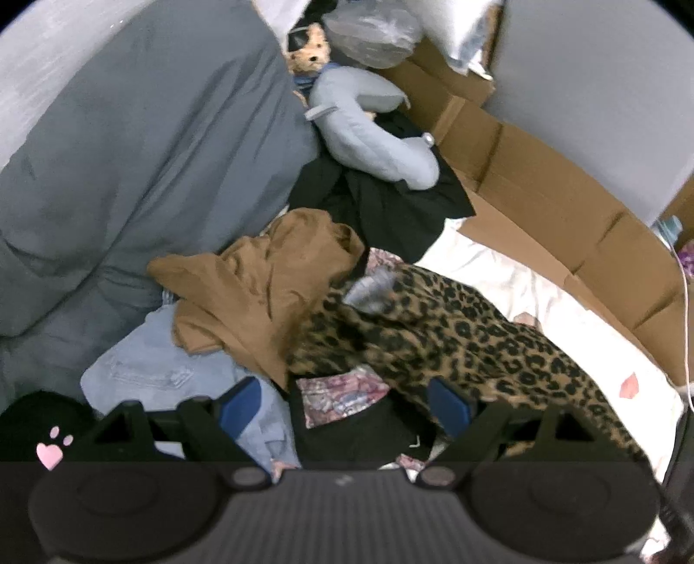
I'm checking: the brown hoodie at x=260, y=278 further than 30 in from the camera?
no
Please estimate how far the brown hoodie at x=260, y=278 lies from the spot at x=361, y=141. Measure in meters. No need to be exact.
roughly 0.27 m
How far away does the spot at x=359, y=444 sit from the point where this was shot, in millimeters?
It's 370 mm away.
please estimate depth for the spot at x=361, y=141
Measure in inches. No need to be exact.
Looks like 18 in.
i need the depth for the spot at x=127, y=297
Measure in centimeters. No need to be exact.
Somewhere near 41 cm.
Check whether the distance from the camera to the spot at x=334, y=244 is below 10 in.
no
